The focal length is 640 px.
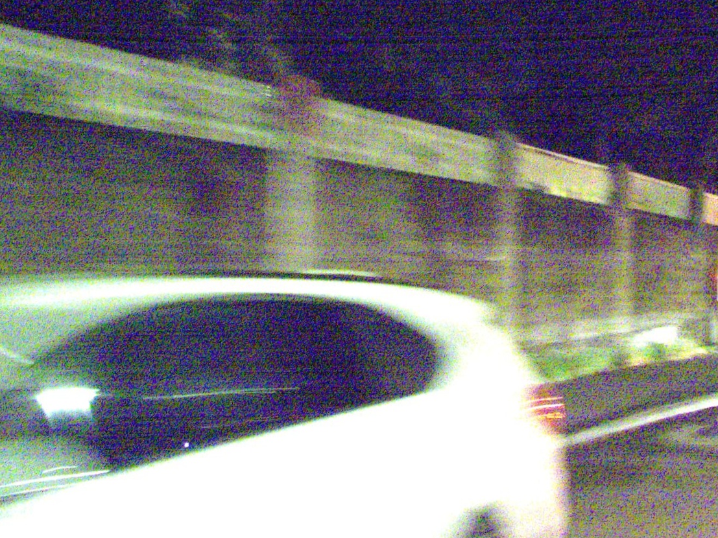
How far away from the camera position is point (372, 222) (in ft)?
24.7

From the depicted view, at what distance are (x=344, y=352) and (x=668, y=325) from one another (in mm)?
10997

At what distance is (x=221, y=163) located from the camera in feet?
20.4

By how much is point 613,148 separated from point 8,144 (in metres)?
15.2

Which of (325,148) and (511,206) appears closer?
(325,148)

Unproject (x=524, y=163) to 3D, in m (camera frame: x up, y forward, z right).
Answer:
(1.54, 9.90, 2.50)

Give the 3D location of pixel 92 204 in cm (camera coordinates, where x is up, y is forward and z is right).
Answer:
(53, 539, -226)

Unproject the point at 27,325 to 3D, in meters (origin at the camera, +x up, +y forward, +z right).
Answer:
(-0.14, 1.64, -0.86)

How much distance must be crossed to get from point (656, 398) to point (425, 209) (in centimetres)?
379

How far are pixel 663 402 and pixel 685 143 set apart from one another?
8658mm

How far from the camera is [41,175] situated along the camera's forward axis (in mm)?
5121

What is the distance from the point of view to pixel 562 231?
10.3 meters

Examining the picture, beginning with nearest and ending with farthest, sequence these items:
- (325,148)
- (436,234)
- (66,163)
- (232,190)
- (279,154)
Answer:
1. (66,163)
2. (232,190)
3. (279,154)
4. (325,148)
5. (436,234)

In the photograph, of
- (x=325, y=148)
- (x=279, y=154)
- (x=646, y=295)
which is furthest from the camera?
(x=646, y=295)

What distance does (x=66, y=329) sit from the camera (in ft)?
5.81

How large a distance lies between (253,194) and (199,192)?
59 cm

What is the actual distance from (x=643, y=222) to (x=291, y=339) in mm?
10851

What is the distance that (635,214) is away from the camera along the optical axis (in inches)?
476

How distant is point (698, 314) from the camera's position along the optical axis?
14.0 meters

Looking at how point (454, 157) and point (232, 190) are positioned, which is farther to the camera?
point (454, 157)

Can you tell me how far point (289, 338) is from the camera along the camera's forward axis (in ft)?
10.3

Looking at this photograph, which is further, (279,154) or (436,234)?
(436,234)

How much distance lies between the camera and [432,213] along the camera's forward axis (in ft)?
27.0
